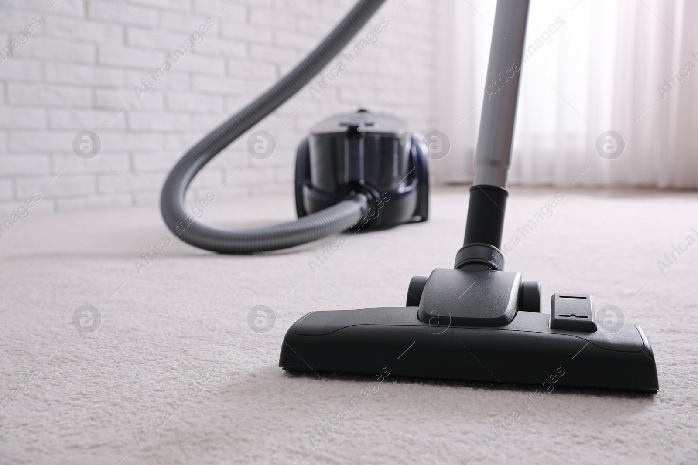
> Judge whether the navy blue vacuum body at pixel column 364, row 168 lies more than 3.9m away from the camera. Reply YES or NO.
NO
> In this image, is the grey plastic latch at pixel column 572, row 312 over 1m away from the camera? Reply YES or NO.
NO
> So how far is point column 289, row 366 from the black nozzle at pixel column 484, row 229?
Around 0.203m
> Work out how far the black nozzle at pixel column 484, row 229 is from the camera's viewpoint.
Around 0.788m
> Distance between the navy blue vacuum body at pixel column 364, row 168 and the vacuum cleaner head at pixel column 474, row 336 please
Around 0.950m
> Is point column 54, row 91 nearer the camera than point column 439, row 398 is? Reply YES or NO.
NO
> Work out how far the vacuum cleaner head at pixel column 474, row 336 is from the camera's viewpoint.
Around 0.700m
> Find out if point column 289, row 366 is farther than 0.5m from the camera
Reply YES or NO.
YES
